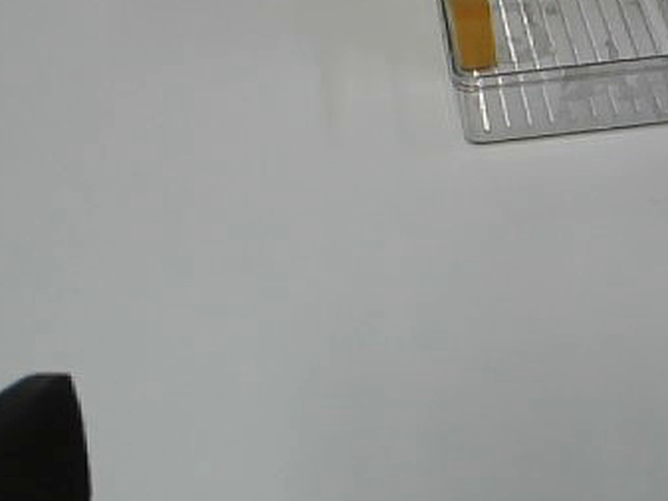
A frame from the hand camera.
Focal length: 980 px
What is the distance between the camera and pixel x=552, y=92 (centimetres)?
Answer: 45.5cm
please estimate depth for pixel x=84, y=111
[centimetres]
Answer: 52.0cm
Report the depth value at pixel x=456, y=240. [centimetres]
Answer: 44.4cm
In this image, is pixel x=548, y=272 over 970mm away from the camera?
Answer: no
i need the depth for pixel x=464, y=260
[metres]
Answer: 0.437m
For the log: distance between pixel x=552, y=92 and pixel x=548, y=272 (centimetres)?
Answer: 9.0cm
